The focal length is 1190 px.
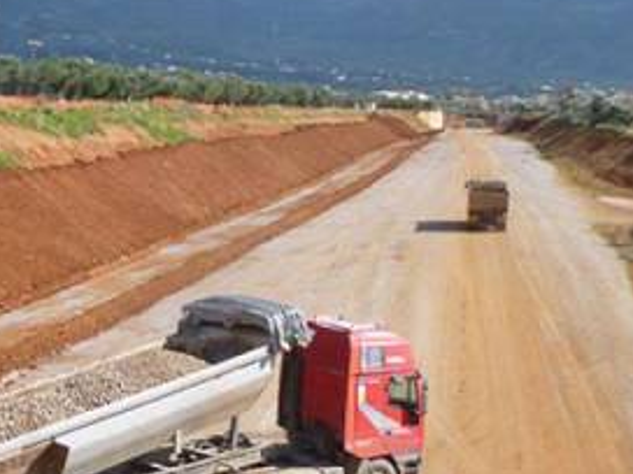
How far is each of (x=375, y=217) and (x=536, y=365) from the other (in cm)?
3009

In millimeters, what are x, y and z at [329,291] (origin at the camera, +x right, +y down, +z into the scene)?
(349, 1547, 33706)

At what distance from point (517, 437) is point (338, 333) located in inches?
217

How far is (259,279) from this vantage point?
119 ft

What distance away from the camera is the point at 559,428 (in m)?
20.8

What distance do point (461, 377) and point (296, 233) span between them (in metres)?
24.8

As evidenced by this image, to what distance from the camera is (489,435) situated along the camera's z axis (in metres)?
20.2

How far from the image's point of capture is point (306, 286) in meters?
34.5

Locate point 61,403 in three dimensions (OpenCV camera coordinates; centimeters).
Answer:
(-297, 194, 1373)

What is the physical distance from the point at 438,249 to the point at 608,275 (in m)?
7.05

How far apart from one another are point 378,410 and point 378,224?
36083mm

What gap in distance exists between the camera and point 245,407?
591 inches

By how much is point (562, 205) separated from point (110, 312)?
119 ft

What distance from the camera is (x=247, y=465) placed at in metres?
15.5

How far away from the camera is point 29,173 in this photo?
42.6 meters

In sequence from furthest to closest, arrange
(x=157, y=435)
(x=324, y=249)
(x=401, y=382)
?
1. (x=324, y=249)
2. (x=401, y=382)
3. (x=157, y=435)

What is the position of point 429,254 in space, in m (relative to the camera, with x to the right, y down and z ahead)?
(3.90, 0.62, 41.84)

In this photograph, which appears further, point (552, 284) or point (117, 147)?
point (117, 147)

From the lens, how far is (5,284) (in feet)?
106

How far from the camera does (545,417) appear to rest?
21.5 m

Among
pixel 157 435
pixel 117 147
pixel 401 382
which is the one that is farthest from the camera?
pixel 117 147

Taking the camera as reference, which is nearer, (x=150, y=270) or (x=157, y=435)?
(x=157, y=435)
